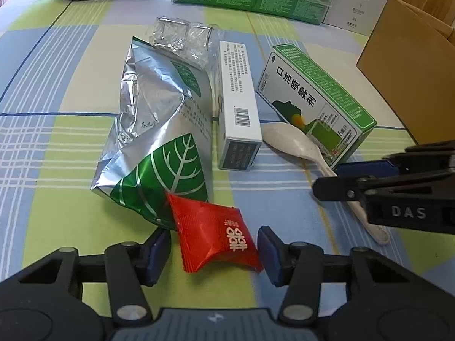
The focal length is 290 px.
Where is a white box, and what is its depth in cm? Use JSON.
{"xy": [239, 142], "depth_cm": 19.4}
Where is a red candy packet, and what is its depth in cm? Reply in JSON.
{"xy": [211, 231], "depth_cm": 14.5}
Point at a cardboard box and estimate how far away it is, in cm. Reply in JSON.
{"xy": [308, 99], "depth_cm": 23.1}
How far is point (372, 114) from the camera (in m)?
0.313
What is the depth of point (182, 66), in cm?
22.4
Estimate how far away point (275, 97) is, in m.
0.262
